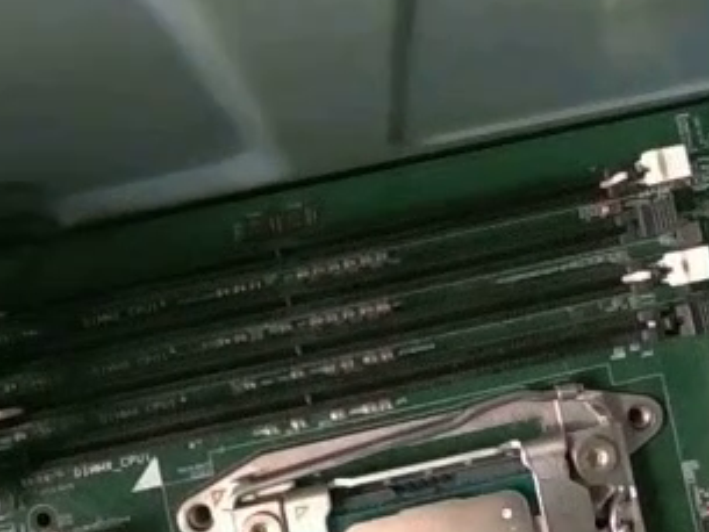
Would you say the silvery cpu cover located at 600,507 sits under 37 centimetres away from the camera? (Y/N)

Y

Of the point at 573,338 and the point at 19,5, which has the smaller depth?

The point at 19,5 is closer.

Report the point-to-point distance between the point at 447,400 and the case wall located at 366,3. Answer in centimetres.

That's roughly 10.7 centimetres.

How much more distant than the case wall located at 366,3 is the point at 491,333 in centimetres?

Around 8.9 centimetres deeper.

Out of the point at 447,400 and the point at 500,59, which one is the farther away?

The point at 447,400 is farther.

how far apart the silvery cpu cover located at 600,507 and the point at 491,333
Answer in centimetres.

It's about 4.2 centimetres.

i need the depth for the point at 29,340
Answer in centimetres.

The camera is 19.2 centimetres from the point at 29,340.

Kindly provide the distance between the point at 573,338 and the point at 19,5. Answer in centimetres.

roughly 12.9 centimetres

